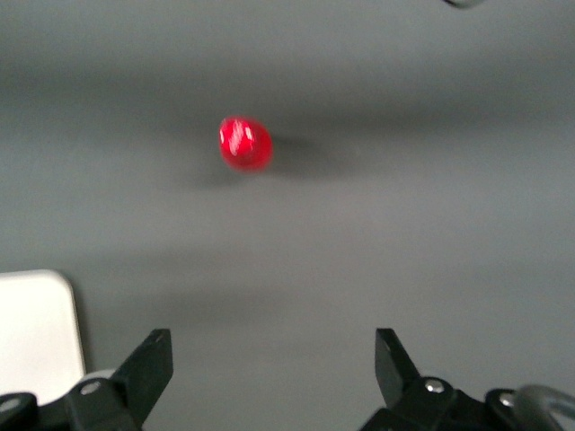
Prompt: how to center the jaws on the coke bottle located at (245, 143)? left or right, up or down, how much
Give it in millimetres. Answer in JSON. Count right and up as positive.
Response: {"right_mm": -27, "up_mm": 95}

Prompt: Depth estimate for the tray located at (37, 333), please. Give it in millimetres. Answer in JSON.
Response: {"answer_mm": 443}

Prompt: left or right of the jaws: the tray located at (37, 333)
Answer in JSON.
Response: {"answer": "left"}

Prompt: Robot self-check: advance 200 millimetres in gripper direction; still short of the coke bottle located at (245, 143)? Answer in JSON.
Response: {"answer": false}

